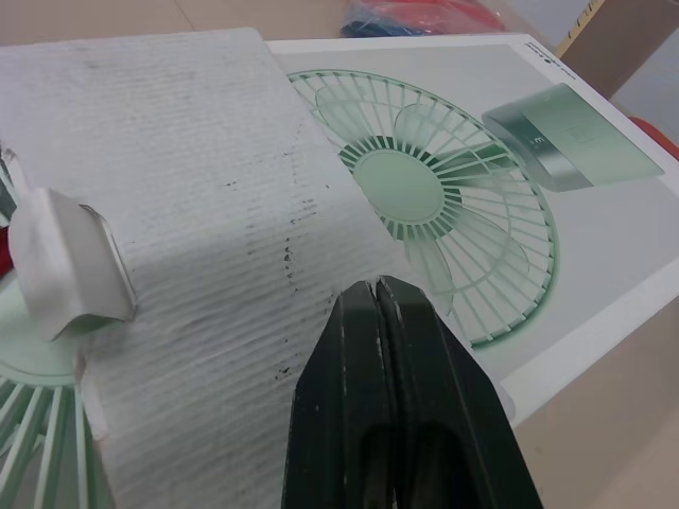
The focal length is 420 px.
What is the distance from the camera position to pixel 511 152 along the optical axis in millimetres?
154

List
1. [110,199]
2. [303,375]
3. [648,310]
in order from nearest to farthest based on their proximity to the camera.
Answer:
[303,375] < [110,199] < [648,310]

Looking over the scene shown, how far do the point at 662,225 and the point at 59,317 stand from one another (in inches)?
7.55

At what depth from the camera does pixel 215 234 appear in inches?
3.99

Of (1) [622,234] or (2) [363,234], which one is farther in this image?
(1) [622,234]

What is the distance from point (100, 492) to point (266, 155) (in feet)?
0.287

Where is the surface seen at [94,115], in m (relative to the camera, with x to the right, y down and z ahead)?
(-0.067, -0.038, 0.112)

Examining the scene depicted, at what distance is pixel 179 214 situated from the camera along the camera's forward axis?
4.01 inches

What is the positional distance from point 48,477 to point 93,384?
16 millimetres

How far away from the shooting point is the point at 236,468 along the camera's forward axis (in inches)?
3.00

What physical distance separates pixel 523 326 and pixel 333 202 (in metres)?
0.061

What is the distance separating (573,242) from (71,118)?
0.153 m

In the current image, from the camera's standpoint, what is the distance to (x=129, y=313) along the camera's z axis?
0.281 ft

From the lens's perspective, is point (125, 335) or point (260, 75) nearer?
point (125, 335)

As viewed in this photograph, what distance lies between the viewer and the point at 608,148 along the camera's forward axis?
17.6 cm

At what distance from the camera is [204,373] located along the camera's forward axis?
0.083m

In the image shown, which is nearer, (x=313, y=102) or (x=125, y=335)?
(x=125, y=335)

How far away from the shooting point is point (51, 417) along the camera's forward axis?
0.077 m

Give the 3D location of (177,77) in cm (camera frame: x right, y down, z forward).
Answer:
(-5.1, -5.5, 12.8)

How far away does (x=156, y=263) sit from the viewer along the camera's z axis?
0.306 ft

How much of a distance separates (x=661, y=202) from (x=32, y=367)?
0.687 feet

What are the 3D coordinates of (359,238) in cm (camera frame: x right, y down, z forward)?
(0.5, -0.5, 11.2)

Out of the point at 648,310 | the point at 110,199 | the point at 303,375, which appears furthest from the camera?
the point at 648,310
